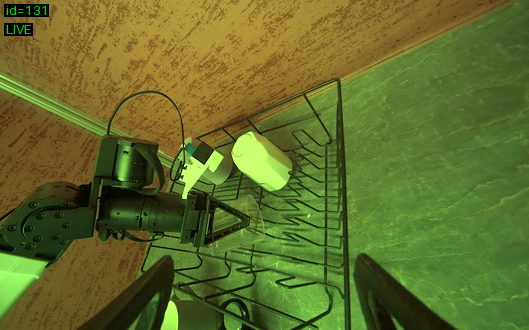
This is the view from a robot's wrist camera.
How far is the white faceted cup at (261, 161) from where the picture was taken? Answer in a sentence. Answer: Along the camera's viewing axis, the white faceted cup at (261, 161) is 32.2 centimetres out.
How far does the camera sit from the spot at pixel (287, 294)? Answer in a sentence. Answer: The photo places the spot at pixel (287, 294) at a depth of 32.0 centimetres.
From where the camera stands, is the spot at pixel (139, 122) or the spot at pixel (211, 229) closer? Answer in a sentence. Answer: The spot at pixel (139, 122) and the spot at pixel (211, 229) differ in depth, and the closer of them is the spot at pixel (211, 229).
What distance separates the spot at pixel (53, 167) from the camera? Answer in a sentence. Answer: From the lens, the spot at pixel (53, 167) is about 60.0 centimetres away.
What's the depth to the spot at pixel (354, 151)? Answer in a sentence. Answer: The camera sees the spot at pixel (354, 151) at a depth of 34.9 centimetres.
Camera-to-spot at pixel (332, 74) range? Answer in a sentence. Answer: The scene depth at the spot at pixel (332, 74) is 44.9 centimetres.
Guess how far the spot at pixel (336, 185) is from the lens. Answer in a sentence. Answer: The spot at pixel (336, 185) appears at a camera distance of 34.4 centimetres.
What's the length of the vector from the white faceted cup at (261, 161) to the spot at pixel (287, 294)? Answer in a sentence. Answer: distance from the white faceted cup at (261, 161) to the spot at pixel (287, 294) is roughly 22.0 centimetres
